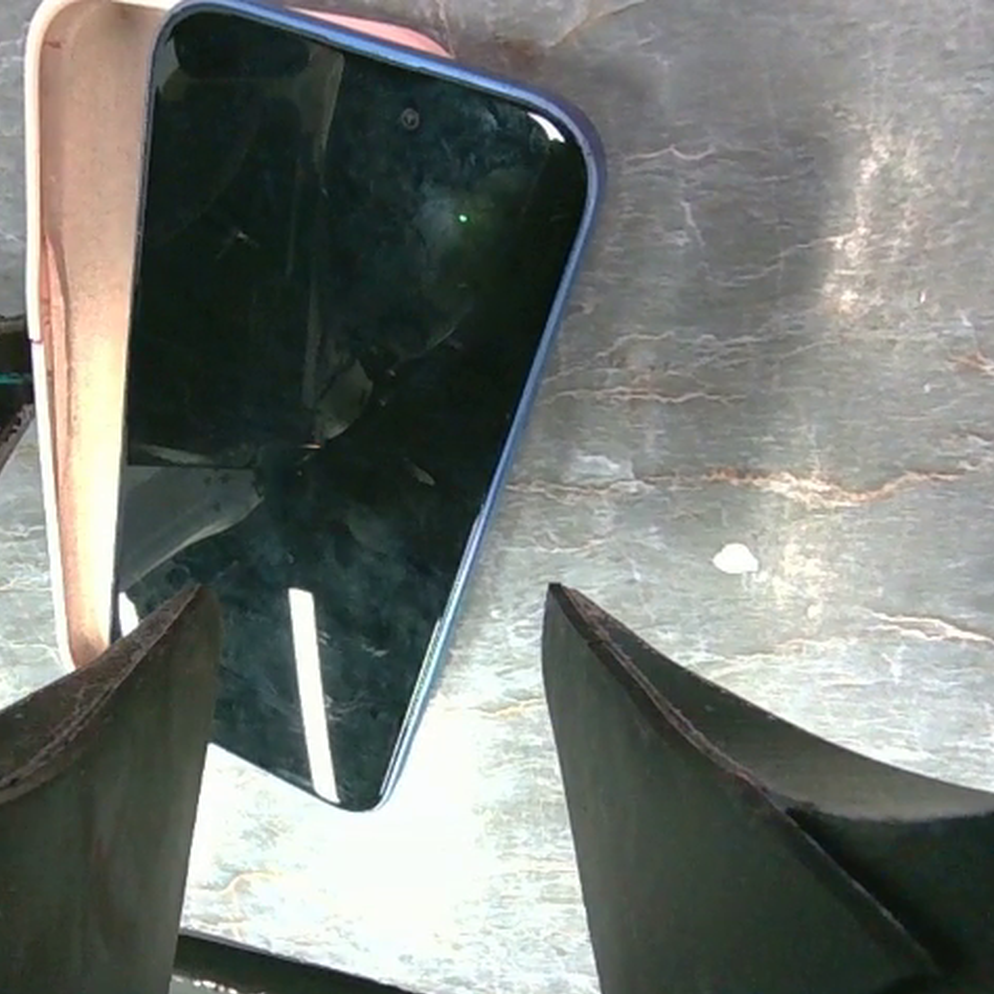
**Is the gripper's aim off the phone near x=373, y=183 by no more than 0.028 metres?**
Nope.

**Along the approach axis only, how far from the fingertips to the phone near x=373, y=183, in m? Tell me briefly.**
Around 0.042 metres forward.

